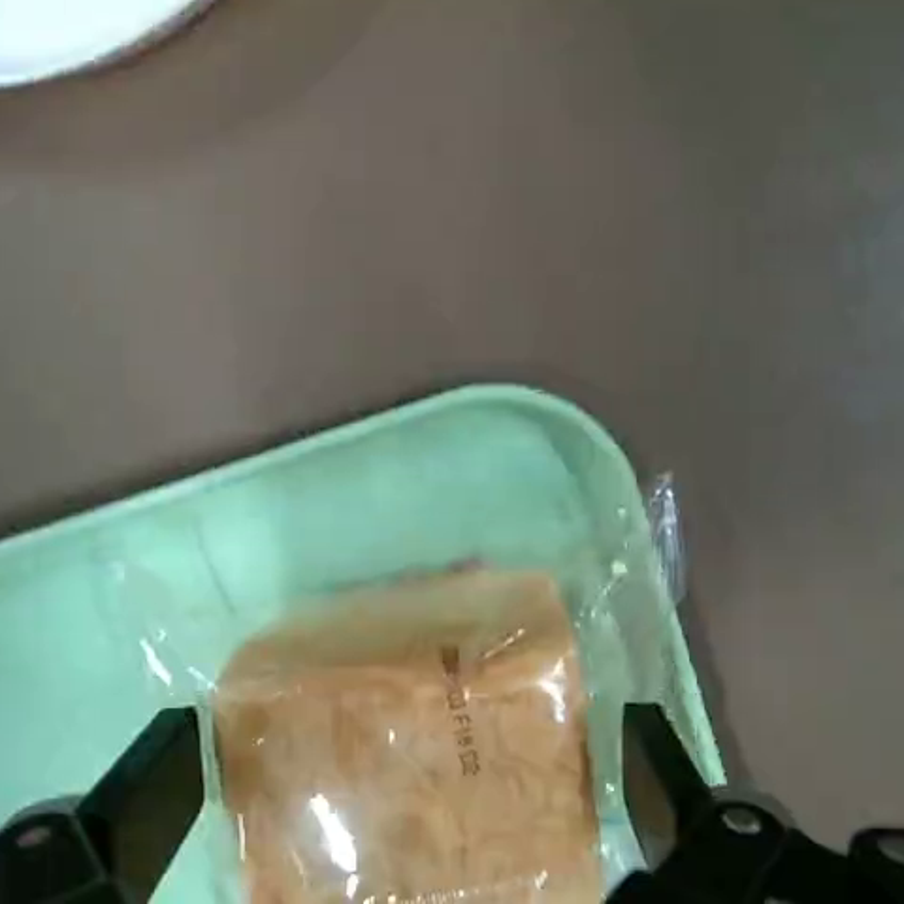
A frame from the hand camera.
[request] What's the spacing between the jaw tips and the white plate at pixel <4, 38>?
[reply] 17.4 cm
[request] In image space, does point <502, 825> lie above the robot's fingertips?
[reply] no
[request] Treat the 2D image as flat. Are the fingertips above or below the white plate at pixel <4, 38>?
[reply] below
